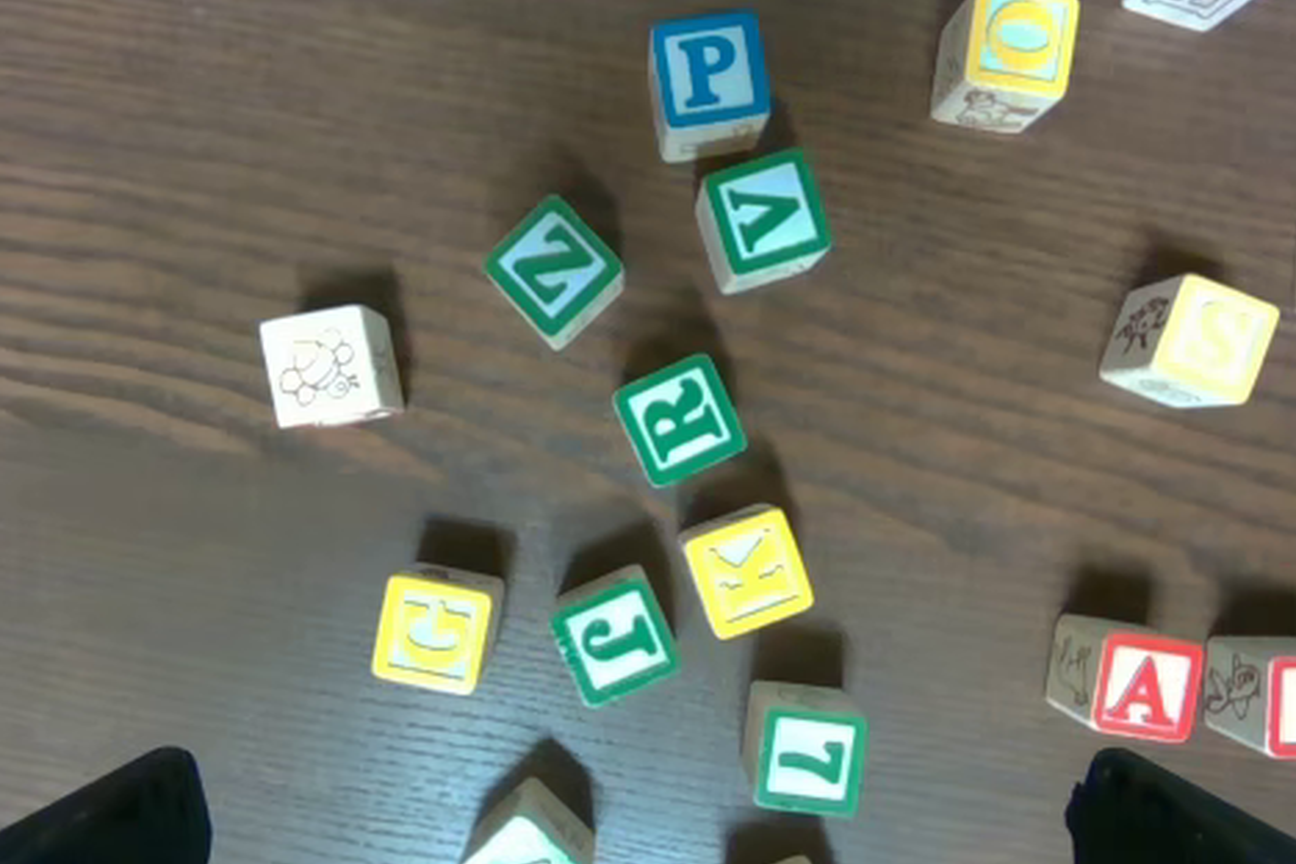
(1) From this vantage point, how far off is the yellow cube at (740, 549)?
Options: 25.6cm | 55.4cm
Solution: 25.6cm
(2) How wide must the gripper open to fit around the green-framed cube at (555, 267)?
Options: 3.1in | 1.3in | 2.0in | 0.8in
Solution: 1.3in
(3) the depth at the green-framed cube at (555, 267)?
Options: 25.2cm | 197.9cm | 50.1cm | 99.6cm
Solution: 25.2cm
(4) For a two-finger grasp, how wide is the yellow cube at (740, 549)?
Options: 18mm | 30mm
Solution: 30mm
